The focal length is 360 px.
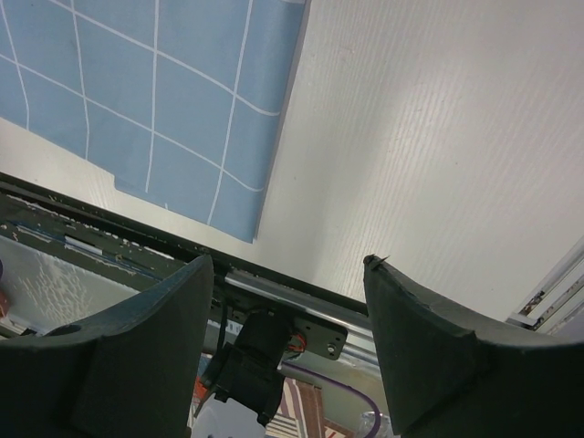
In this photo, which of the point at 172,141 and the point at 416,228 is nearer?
the point at 416,228

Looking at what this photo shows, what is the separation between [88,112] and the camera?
1.215 feet

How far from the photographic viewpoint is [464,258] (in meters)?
0.324

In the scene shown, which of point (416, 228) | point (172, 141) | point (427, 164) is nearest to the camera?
point (427, 164)

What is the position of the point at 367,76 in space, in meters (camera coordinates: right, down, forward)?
(0.054, -0.104, 0.256)

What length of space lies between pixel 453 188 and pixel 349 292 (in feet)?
0.565

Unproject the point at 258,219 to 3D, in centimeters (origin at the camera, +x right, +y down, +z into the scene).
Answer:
(-3.5, -0.1, 38.1)

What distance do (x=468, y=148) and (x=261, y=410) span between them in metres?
0.301

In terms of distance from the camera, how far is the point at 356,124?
28.2cm

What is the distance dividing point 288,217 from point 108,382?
1.006 feet

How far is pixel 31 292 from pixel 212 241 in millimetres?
557

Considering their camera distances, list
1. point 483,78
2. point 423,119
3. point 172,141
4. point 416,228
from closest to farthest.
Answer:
1. point 483,78
2. point 423,119
3. point 416,228
4. point 172,141

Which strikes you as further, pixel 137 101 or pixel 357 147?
pixel 137 101

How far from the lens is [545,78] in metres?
0.221

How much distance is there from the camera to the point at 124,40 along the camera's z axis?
0.997ft

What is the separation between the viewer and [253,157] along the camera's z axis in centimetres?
32.9

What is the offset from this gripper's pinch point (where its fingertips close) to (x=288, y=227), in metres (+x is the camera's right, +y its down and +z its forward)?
(-0.002, -0.009, 0.226)

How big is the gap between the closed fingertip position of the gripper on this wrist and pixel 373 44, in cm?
17.5

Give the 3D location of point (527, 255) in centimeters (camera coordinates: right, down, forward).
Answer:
(20.1, 3.0, 30.0)

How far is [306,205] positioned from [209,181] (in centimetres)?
10.4

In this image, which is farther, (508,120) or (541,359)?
(508,120)

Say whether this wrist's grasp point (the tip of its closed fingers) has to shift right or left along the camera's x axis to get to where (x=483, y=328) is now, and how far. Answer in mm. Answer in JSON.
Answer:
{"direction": "right", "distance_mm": 42}

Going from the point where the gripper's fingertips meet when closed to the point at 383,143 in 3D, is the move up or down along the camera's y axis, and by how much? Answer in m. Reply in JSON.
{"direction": "up", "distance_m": 0.078}

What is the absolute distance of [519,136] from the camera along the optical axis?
24.6cm

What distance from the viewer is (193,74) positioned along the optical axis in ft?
0.984

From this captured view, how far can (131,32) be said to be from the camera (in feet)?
0.973

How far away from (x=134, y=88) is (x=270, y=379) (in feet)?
1.052
